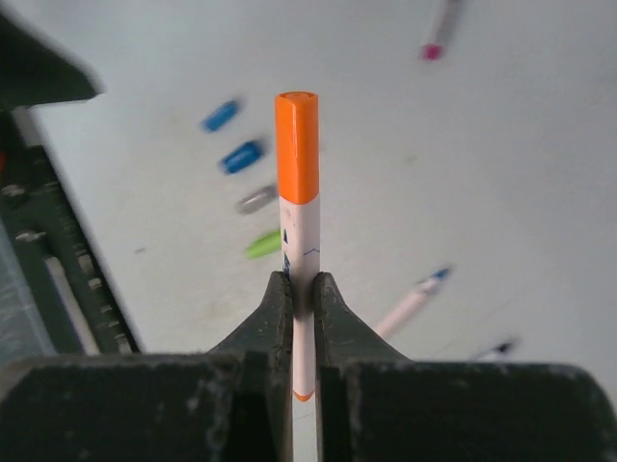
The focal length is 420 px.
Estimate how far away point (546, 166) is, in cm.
24.3
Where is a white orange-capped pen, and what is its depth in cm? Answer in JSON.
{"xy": [296, 103], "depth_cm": 11.1}
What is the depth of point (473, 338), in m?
0.27
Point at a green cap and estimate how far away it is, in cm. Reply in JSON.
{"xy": [265, 244], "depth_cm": 32.8}
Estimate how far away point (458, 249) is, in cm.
27.0
